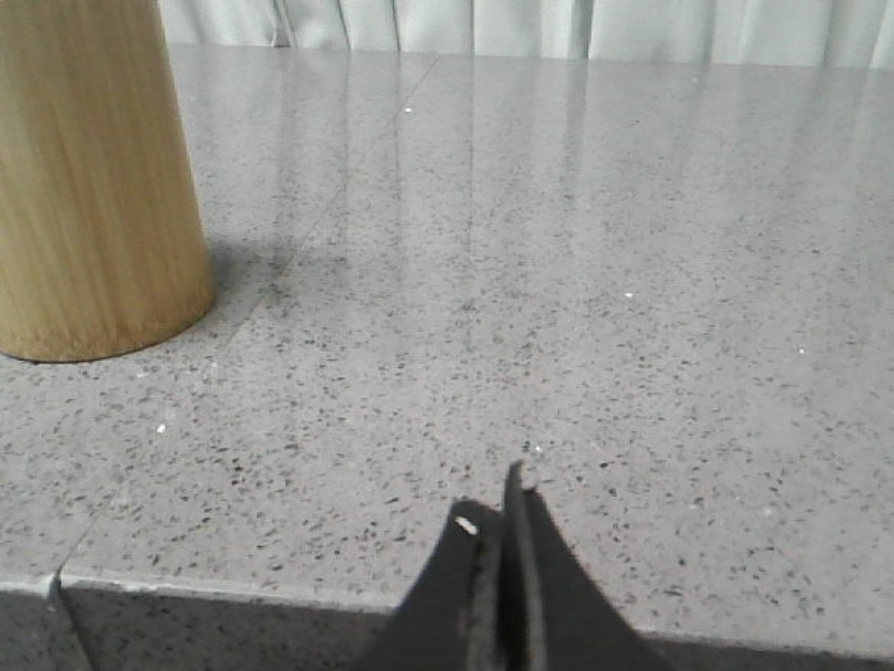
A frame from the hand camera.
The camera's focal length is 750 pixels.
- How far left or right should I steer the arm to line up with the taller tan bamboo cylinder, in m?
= 0.128 to the left
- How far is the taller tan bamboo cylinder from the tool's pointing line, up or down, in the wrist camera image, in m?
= 0.014 up
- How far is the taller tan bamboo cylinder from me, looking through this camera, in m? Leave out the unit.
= 0.246
